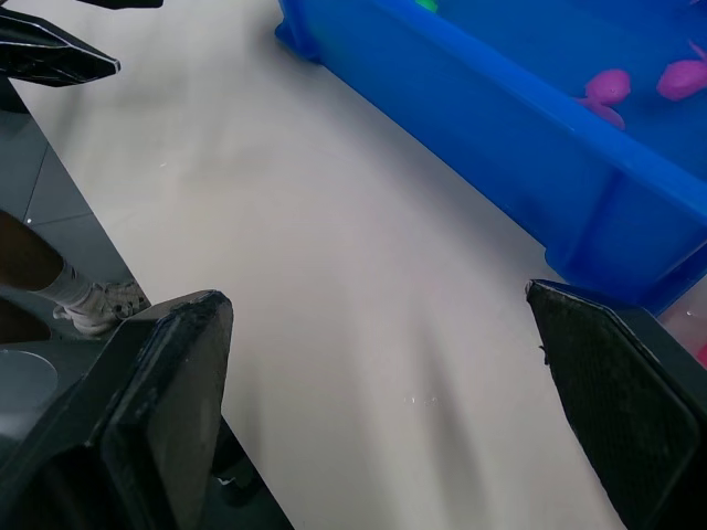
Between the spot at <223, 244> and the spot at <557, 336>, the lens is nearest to the spot at <557, 336>.
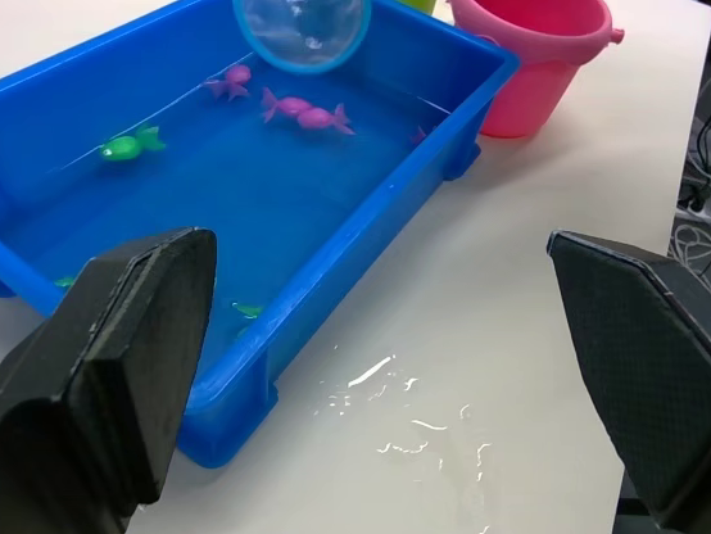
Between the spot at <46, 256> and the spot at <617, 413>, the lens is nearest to the spot at <617, 413>.
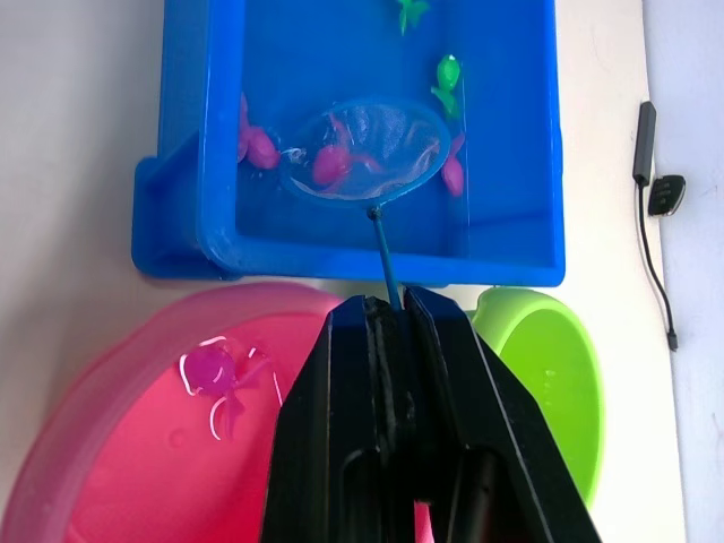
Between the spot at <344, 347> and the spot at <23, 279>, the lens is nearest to the spot at <344, 347>.
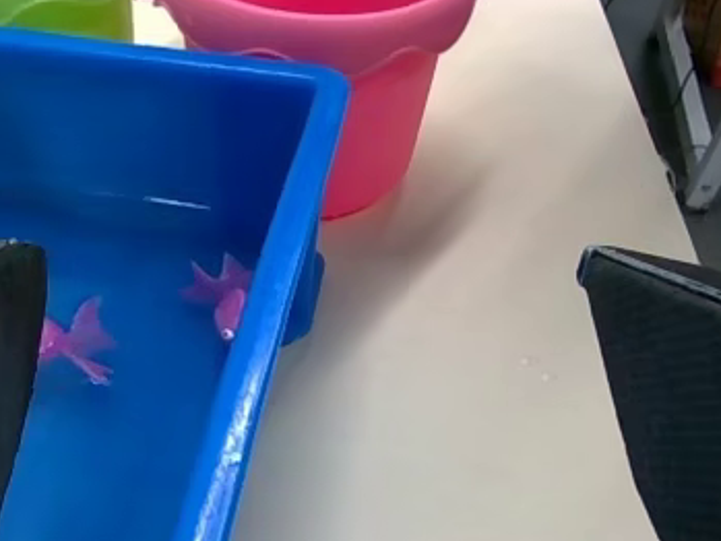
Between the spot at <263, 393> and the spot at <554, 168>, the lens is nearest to the spot at <263, 393>.
